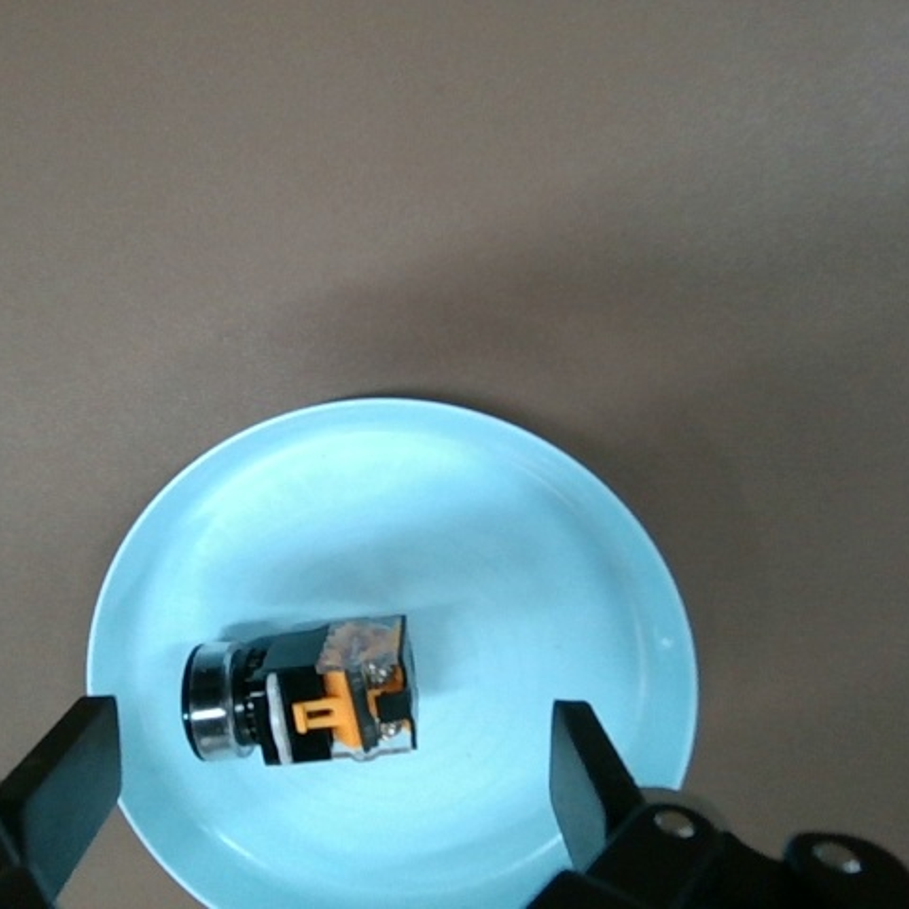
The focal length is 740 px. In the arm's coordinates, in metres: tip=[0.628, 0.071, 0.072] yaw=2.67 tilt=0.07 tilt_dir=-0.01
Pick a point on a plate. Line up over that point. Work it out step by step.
Plate: pixel (527, 533)
Going straight down, the gripper lands at: (354, 667)
Error right in the picture ≈ 0.051 m
Error up in the picture ≈ 0.032 m
Picture right, in the arm's axes = (cos(yaw), sin(yaw)) = (cos(2.67), sin(2.67)) = (-0.891, 0.454)
Picture up, in the arm's axes = (-sin(yaw), cos(yaw)) = (-0.454, -0.891)
Move = error right · picture right + error up · picture up = 0.051 · (-0.891, 0.454) + 0.032 · (-0.454, -0.891) = (-0.060, -0.005) m
Target = tip + move = (0.628, 0.071) + (-0.060, -0.005) = (0.568, 0.066) m
Length of the move = √((-0.060)² + (-0.005)²) = 0.060 m
Lined up already (within 0.02 m)? 0.060 ≥ 0.02, so no
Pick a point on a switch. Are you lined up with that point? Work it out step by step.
Switch: pixel (303, 695)
Going straight down, the gripper lands at: (354, 667)
Error right in the picture ≈ -0.015 m
Error up in the picture ≈ -0.009 m
Picture right, in the arm's axes = (cos(yaw), sin(yaw)) = (cos(2.67), sin(2.67)) = (-0.891, 0.454)
Picture up, in the arm's axes = (-sin(yaw), cos(yaw)) = (-0.454, -0.891)
Move = error right · picture right + error up · picture up = -0.015 · (-0.891, 0.454) + (-0.009) · (-0.454, -0.891) = (0.017, 0.001) m
Target = tip + move = (0.628, 0.071) + (0.017, 0.001) = (0.645, 0.072) m
Length of the move = √(0.017² + 0.001²) = 0.017 m
Lined up (within 0.02 m)? 0.017 < 0.02, so yes
